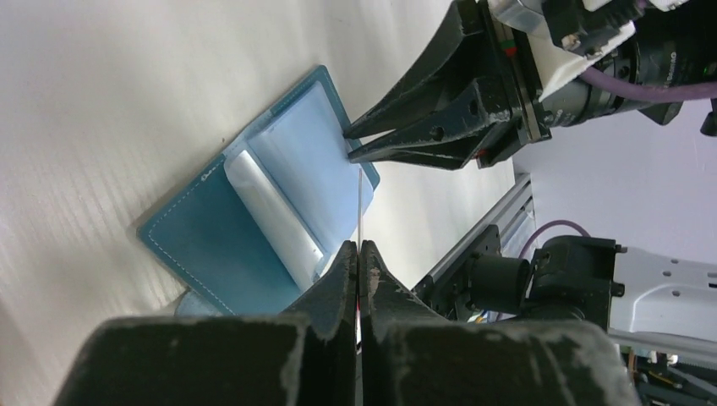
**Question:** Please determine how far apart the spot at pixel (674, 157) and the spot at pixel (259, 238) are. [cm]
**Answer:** about 59.6 cm

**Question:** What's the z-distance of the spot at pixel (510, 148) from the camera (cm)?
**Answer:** about 21.0 cm

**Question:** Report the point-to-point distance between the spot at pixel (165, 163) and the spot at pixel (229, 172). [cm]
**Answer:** about 3.2 cm

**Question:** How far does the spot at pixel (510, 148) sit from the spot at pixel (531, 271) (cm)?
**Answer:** about 22.2 cm

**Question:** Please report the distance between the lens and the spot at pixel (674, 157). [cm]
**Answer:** about 51.7 cm

